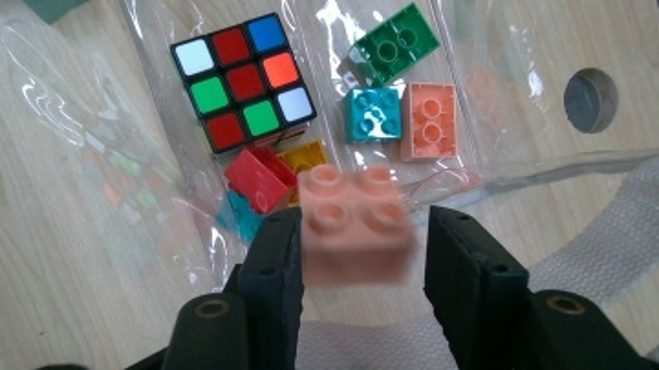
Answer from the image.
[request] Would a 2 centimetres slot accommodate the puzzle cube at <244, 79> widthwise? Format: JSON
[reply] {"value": false}
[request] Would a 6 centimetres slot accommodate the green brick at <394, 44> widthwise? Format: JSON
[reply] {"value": true}
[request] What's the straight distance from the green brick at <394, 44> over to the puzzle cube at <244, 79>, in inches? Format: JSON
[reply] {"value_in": 4.1}
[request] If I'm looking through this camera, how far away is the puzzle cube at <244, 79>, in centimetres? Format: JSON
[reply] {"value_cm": 19.5}
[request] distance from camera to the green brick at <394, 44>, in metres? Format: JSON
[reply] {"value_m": 0.246}
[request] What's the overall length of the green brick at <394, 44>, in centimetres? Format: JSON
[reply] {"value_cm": 5.0}
